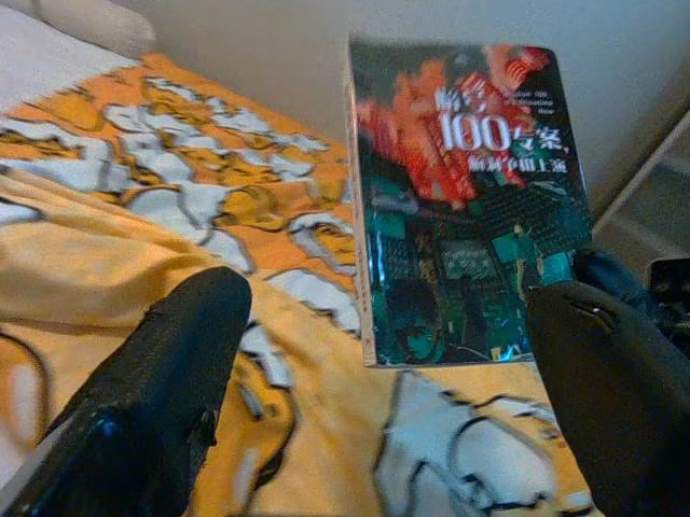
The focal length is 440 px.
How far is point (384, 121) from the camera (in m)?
0.26
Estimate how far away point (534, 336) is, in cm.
9.8
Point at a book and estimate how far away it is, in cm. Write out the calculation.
Pixel: (464, 205)
Endpoints: (354, 204), (585, 190)
Size in pixels = √((585 - 354)² + (204 - 190)²) = 231 px
Real size ≈ 14.4 cm
Depth = focal length × real size / size in pixels = 440 × 14.4 / 231 = 27.4 cm
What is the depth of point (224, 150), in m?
0.87
